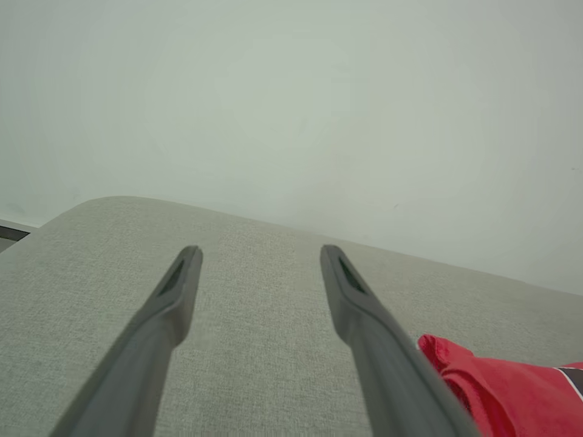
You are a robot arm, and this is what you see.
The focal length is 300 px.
| nearest pick (the spot at pixel 305,94, the spot at pixel 483,198) | The spot at pixel 305,94 |
| Euclidean distance the spot at pixel 288,420 to the spot at pixel 269,215 | 21.8 in |
| the spot at pixel 218,396 distance from lens | 7.8 in |
| the spot at pixel 269,215 camera range | 28.8 in |
